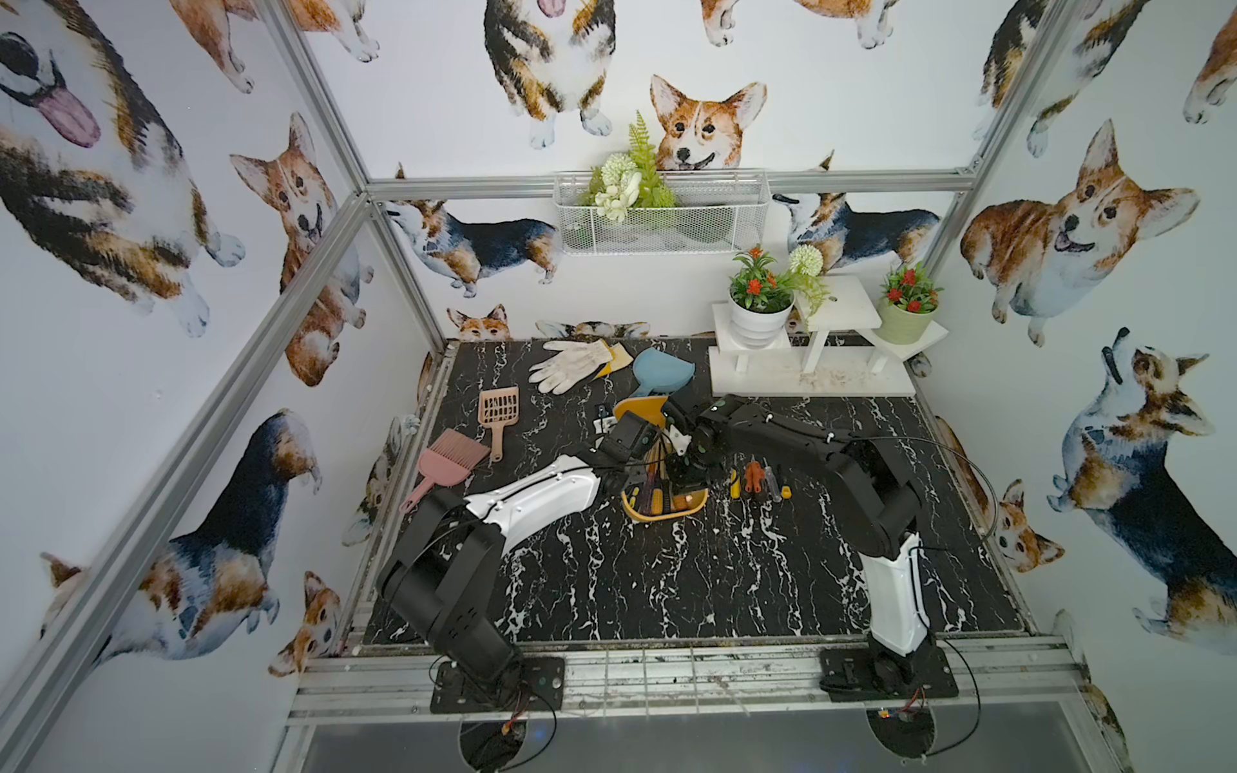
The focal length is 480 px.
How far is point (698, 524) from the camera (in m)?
0.922
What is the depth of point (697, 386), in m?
1.145
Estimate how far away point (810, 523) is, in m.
0.923
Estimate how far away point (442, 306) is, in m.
1.195
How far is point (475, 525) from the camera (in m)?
0.484
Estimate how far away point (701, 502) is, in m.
0.897
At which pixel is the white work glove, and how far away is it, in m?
(556, 373), 1.139 m
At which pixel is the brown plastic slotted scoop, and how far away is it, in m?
(497, 408), 1.105 m
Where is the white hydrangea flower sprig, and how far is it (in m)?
(803, 280), 0.917 m
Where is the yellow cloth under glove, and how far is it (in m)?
(619, 357), 1.193 m
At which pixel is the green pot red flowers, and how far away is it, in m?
(910, 303), 0.935 m
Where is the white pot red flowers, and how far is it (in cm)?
(752, 328), 94.6 cm
